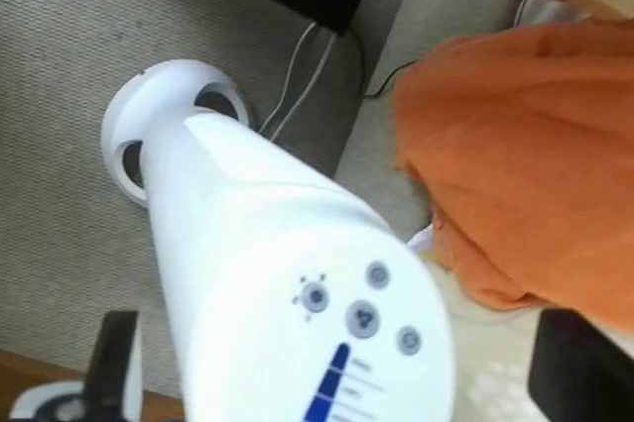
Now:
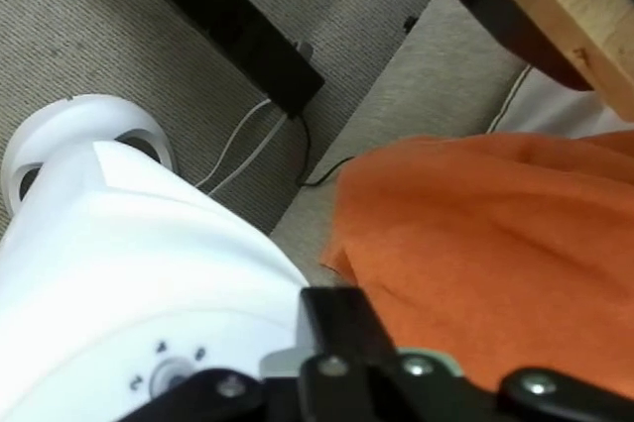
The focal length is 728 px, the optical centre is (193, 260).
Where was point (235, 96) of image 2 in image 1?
[285, 29]
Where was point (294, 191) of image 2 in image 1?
[358, 103]
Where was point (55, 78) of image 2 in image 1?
[125, 59]
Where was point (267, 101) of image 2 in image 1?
[313, 25]
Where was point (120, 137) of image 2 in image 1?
[198, 97]
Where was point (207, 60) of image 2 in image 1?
[252, 3]
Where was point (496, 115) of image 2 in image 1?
[521, 0]
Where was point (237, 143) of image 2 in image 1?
[297, 69]
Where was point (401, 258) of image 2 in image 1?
[457, 156]
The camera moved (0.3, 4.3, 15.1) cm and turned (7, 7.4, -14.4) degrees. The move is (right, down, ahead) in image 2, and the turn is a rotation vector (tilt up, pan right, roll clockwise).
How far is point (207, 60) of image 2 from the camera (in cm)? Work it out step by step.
In image 1: (252, 3)
Lens distortion: small
Without the rotation = (252, 3) rotated by (-7, -7.4, 14.4) degrees = (207, 110)
Parallax in y = 110 - 60 = 50 px
Pixels from centre = 110 - 260 = -150 px
Depth = (focal length * move down - pixels from centre * move ahead) / parallax = (728 * 4.3 - (-150) * 15.1) / 50 = (3130.4 - (-2265)) / 50 = 5395.4 / 50 = 107.9 cm
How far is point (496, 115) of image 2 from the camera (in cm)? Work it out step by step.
In image 1: (521, 0)
Lens distortion: small
Without the rotation = (521, 0) rotated by (-7, -7.4, 14.4) degrees = (446, 177)
Parallax in y = 177 - 115 = 62 px
Pixels from centre = 177 - 260 = -83 px
Depth = (focal length * move down - pixels from centre * move ahead) / parallax = (728 * 4.3 - (-83) * 15.1) / 62 = (3130.4 - (-1253.3)) / 62 = 4383.7 / 62 = 70.7 cm
